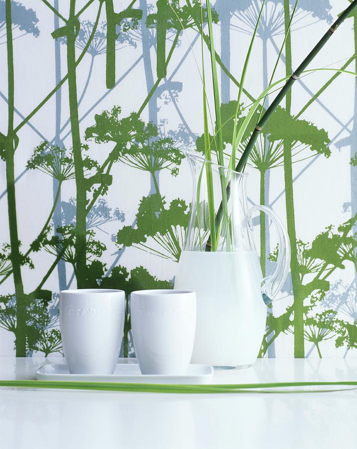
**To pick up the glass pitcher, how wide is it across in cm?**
I'd estimate 13.8 centimeters.

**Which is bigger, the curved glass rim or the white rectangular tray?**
Probably the white rectangular tray.

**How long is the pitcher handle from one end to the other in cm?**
Probably 11.7 centimeters.

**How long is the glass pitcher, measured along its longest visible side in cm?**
Maybe 24.4 centimeters.

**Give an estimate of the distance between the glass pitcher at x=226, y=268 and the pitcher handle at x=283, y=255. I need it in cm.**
Around 8.0 centimeters.

